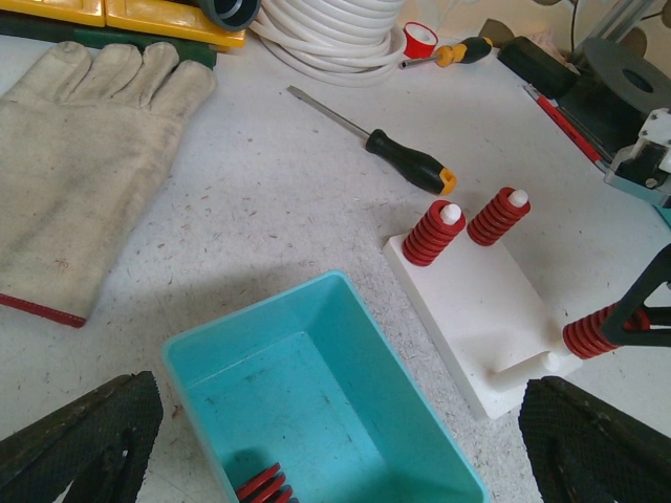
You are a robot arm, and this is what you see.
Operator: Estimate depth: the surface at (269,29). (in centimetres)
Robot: 43.0
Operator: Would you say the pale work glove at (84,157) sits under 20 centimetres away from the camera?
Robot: no
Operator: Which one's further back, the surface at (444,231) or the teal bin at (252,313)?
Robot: surface at (444,231)
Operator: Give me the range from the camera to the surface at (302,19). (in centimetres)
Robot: 41.6
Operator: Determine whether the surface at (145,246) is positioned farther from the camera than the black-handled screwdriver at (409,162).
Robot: no
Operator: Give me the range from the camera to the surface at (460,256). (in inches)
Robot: 14.3
